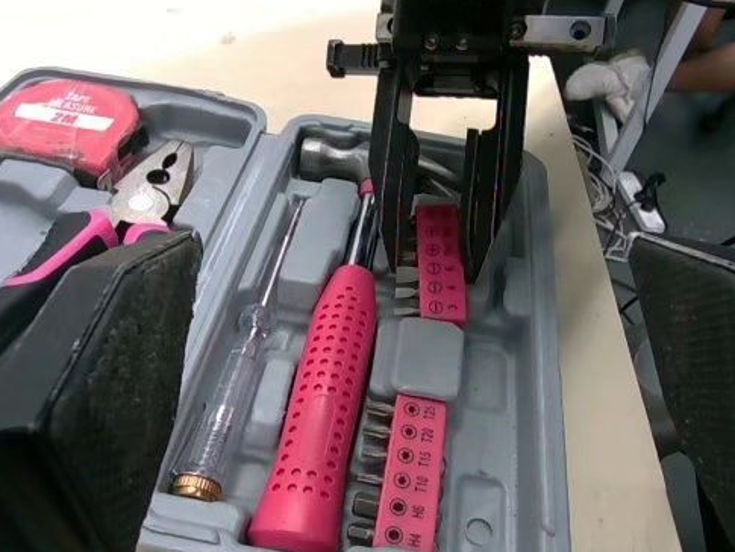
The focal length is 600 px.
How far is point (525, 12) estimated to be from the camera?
19.5cm

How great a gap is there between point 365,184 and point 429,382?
0.099 metres

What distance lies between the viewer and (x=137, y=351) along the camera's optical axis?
72 mm

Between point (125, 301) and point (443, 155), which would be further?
point (443, 155)

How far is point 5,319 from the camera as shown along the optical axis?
184 millimetres

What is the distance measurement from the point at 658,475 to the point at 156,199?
208 millimetres

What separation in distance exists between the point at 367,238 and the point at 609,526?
0.429 feet

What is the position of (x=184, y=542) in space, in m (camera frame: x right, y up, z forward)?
(-0.048, -0.069, 0.153)

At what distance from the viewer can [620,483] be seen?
0.635 feet

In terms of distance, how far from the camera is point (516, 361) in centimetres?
21.0

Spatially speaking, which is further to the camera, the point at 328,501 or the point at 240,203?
the point at 240,203

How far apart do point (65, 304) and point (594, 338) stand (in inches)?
8.34

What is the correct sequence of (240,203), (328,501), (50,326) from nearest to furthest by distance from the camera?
(50,326)
(328,501)
(240,203)

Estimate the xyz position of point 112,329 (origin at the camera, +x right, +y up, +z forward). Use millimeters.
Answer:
(-28, -6, 65)

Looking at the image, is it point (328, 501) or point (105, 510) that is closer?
point (105, 510)

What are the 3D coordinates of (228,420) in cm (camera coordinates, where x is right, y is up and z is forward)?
(-4.2, -4.4, 18.0)

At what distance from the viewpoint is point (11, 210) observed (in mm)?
241

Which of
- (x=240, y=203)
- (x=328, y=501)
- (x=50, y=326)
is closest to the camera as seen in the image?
(x=50, y=326)

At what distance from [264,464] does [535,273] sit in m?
0.121

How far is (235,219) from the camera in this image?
0.226 m

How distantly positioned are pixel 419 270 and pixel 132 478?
15.6cm

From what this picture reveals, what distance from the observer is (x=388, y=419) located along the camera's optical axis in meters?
0.180

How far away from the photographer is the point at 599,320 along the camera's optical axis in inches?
9.58
